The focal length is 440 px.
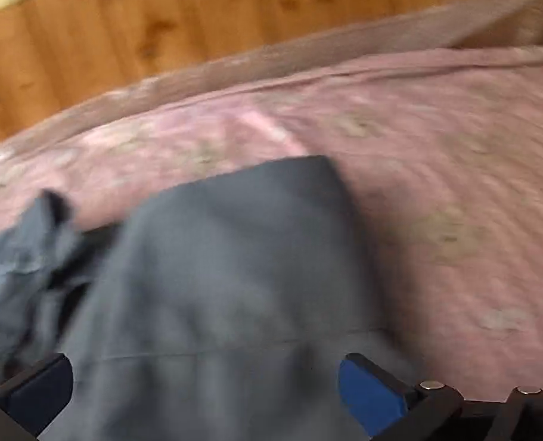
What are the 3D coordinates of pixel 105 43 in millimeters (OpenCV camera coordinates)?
(-168, -194, 425)

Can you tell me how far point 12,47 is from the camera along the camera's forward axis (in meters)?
0.399

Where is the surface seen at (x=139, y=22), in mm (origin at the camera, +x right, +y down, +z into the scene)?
(-131, -212, 423)

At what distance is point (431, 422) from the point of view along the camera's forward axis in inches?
2.99

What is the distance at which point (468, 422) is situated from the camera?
78mm

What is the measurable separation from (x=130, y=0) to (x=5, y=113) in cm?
18.9

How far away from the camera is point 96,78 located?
1.438 ft

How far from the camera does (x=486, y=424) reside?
76 millimetres

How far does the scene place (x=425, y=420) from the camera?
76mm

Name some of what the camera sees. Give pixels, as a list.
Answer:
- bedspread [495, 217]

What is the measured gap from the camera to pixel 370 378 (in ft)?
0.333

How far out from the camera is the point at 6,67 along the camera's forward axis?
0.407 m
